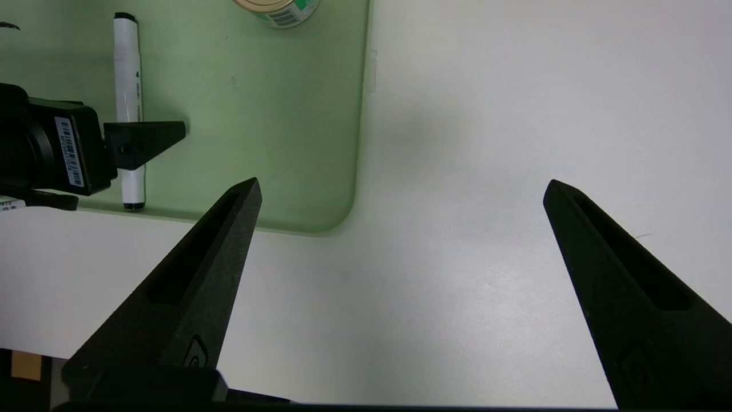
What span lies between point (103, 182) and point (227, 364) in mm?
179

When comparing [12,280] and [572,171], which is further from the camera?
[12,280]

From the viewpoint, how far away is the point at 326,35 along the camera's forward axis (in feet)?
0.919

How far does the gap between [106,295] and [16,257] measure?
0.311 ft

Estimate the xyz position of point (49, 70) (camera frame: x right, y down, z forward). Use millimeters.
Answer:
(-273, -118, 315)

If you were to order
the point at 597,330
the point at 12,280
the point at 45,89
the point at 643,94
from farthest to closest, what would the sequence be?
the point at 12,280 > the point at 45,89 > the point at 643,94 > the point at 597,330

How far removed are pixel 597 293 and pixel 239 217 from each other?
0.299 feet

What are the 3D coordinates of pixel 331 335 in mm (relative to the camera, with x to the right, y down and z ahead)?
(-30, 103, 300)

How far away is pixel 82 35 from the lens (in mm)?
308

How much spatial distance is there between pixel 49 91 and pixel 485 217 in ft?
1.246

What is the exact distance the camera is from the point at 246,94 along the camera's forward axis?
0.292 meters

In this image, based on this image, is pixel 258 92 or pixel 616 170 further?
pixel 258 92

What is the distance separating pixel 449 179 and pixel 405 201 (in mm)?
37

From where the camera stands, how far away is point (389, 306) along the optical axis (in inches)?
11.49

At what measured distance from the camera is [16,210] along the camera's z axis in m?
0.333

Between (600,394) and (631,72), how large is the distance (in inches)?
9.20

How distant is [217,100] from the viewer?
0.972 feet

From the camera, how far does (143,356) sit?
0.205ft

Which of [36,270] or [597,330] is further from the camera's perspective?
[36,270]

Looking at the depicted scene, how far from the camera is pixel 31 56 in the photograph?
316 mm

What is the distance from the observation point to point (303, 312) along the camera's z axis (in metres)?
0.302

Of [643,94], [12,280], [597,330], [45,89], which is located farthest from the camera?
[12,280]

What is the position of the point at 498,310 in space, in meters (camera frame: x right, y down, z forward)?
(0.098, 0.077, 0.280)
